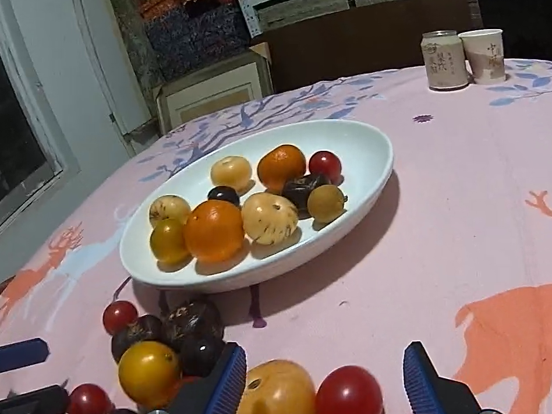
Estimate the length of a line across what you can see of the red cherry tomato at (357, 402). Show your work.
Real size: about 2.7 cm
Edges: (315, 402), (382, 402)
Apparent size = 382 - 315 = 67 px
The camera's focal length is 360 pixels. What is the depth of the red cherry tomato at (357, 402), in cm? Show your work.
Distance from the camera = focal length * real size / apparent size = 360 * 2.7 / 67 = 14.5 cm
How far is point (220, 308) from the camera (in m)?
0.240
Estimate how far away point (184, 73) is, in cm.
156.0
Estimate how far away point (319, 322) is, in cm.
20.6
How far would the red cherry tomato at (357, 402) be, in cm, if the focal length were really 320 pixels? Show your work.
Distance from the camera = focal length * real size / apparent size = 320 * 2.7 / 67 = 12.9 cm
